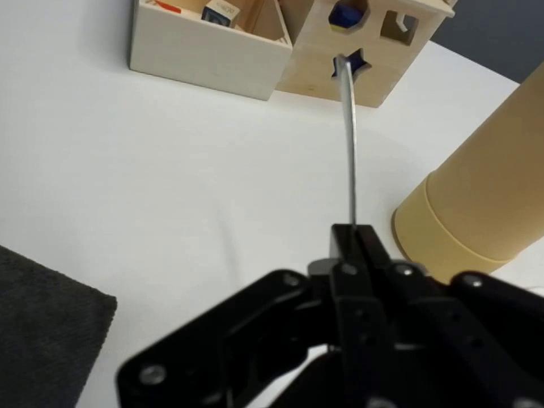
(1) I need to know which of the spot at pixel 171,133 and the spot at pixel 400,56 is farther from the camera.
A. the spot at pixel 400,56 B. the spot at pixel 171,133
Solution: A
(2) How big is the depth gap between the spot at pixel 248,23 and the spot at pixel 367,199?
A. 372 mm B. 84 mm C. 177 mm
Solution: B
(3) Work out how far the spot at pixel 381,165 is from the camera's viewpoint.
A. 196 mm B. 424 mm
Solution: B
